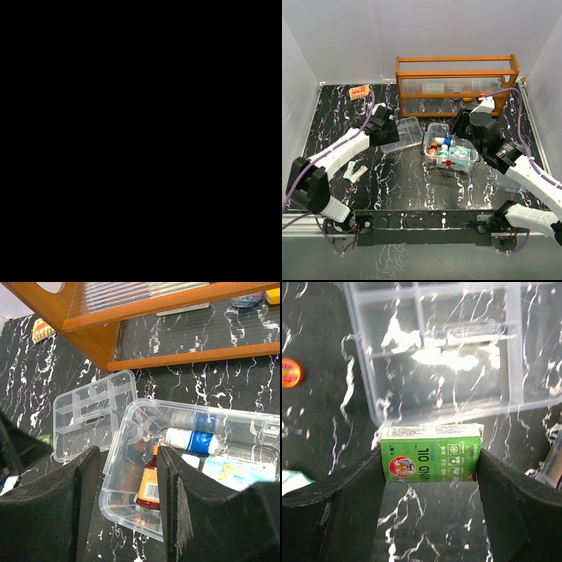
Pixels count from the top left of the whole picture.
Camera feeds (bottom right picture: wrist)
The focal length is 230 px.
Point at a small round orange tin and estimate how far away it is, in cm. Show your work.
Location: (287, 373)
Edge pixels: (287, 357), (287, 387)
Size in pixels = 387 − 357 = 30 px
Physical size ≈ 2.8 cm
Distance from the camera = focal length × physical size / size in pixels = 230 × 2.8 / 30 = 21.5 cm
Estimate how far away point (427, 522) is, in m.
0.28
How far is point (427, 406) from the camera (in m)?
0.24
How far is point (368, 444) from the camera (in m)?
0.24
